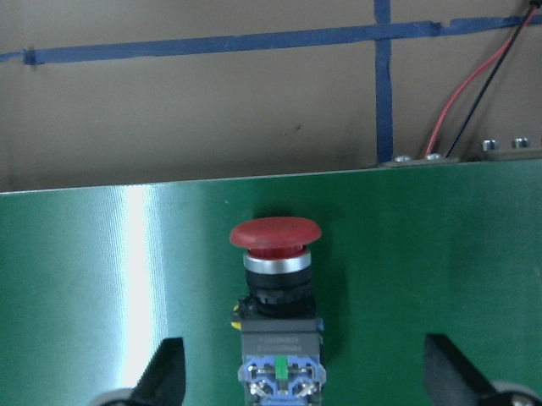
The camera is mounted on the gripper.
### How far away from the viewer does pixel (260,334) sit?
169 mm

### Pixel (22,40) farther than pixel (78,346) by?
63 mm

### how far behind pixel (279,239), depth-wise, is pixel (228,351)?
29 mm

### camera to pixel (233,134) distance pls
260 mm

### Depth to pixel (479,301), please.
187 mm

